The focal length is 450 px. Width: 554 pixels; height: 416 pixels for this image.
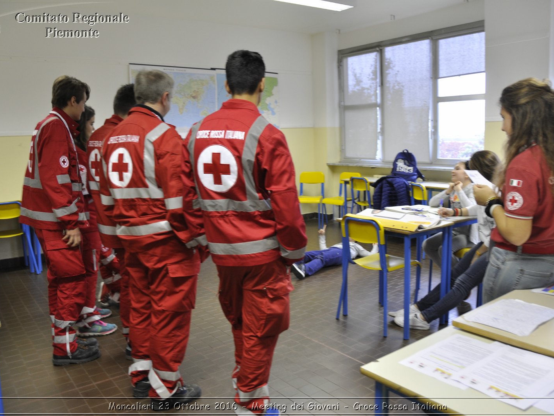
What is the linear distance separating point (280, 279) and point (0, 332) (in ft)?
9.31

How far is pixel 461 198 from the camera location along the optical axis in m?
3.58

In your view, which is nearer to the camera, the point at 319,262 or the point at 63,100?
the point at 63,100

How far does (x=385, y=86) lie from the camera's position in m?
7.54

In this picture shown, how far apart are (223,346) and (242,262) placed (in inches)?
59.1

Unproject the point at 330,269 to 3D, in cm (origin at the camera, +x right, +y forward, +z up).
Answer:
(60, 507, -68)

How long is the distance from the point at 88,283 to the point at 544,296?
2876 millimetres

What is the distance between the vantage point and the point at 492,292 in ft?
7.14

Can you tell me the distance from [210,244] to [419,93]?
231 inches

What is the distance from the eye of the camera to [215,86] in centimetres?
721

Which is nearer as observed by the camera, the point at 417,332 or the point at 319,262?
the point at 417,332

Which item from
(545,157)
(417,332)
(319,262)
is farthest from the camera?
(319,262)

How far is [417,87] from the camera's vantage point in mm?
7058

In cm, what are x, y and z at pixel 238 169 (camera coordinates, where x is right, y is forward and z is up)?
(-17, 197, 17)

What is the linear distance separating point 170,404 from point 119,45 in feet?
17.3

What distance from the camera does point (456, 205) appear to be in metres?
3.67

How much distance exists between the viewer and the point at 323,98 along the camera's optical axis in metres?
8.17

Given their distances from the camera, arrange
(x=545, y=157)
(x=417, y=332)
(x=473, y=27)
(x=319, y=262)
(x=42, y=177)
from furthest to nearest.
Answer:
1. (x=473, y=27)
2. (x=319, y=262)
3. (x=417, y=332)
4. (x=42, y=177)
5. (x=545, y=157)

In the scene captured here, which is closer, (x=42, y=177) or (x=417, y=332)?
(x=42, y=177)

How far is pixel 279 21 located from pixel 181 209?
18.6 ft

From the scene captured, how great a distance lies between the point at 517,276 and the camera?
6.82ft

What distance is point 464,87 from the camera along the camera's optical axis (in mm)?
6510

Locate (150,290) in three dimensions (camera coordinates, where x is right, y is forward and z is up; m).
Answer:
(-0.68, 2.44, -0.44)
